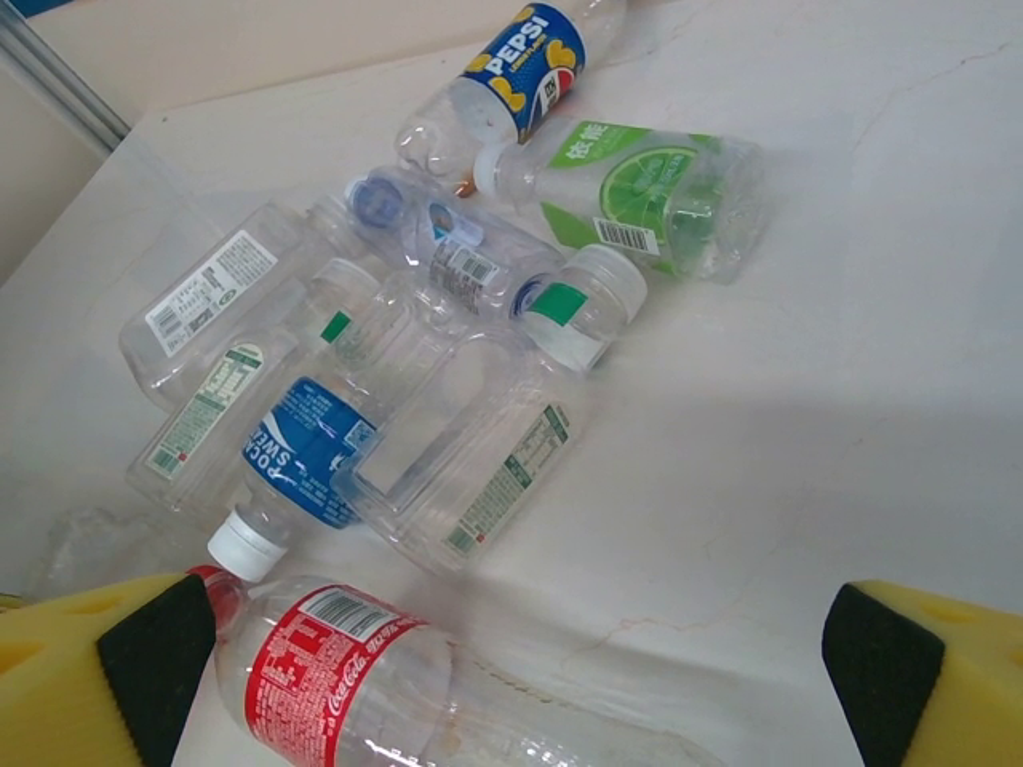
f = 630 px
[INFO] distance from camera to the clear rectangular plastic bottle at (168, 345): 369 mm.
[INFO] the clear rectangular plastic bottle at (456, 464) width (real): 66 mm.
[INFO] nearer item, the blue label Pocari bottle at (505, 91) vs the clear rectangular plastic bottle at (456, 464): The clear rectangular plastic bottle.
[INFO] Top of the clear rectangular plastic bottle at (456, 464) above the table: 55 mm.
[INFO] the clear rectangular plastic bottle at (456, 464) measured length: 160 mm.
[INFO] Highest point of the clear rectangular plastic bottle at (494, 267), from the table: 52 mm.
